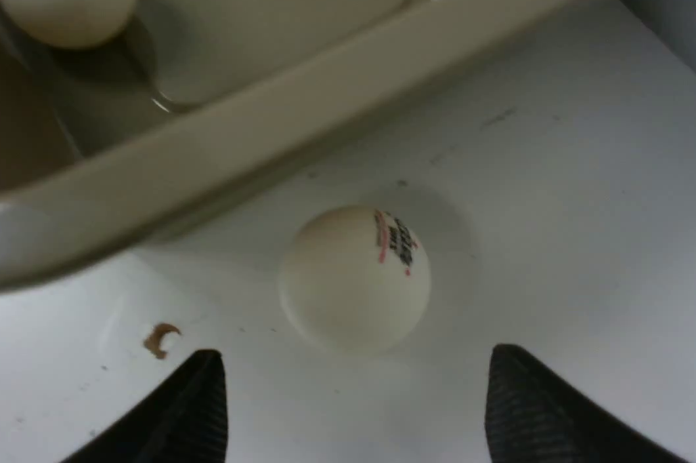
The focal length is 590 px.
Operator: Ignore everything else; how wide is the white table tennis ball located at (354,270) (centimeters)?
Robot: Probably around 3.6cm.
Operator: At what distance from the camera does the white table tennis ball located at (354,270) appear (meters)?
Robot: Roughly 0.137m.
